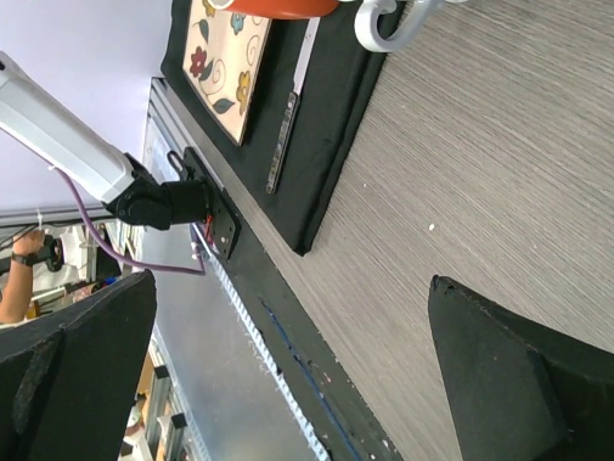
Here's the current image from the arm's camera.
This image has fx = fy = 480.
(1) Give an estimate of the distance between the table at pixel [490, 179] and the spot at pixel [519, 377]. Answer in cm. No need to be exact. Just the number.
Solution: 25
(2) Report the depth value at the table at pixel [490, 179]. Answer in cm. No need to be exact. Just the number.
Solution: 31
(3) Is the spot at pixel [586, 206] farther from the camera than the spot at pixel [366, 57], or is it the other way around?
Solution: spot at pixel [366, 57]
